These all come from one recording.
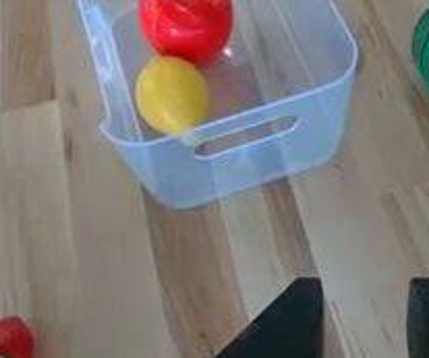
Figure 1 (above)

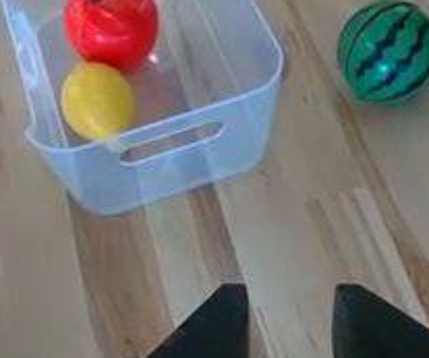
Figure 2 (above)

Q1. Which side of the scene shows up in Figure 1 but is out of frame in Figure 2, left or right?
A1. left

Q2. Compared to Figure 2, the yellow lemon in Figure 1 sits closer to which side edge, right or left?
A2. right

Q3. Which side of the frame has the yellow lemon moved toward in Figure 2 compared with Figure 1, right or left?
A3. left

